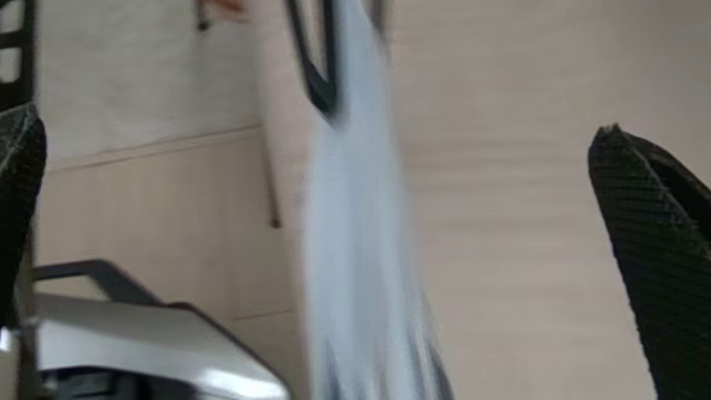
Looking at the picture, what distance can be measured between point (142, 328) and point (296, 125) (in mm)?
563

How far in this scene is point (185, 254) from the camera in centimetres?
117.4

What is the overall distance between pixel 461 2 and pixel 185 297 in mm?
844

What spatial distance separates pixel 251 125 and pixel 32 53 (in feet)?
2.214

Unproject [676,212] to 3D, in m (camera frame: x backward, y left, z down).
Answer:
(-0.106, -0.041, 0.001)

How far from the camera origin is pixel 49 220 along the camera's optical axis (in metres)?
1.220

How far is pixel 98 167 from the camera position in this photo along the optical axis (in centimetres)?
125.4

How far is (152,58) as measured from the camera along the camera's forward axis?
4.412ft

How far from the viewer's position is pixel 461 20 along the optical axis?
394 mm

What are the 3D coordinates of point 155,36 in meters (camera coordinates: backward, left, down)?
(-1.364, 0.362, -0.300)

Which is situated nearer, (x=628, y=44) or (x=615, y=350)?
(x=615, y=350)

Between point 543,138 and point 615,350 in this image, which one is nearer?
point 615,350

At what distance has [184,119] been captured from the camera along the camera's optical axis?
4.209 ft

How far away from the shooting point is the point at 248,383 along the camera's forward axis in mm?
834

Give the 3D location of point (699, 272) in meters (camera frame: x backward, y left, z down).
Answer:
(-0.099, -0.041, 0.008)

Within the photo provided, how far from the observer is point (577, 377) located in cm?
31.9

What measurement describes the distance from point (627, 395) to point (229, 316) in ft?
2.845

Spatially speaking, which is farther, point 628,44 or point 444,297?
point 628,44

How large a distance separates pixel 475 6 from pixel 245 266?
82.0 centimetres

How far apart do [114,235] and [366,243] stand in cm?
110.4

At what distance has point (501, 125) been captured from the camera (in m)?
0.368
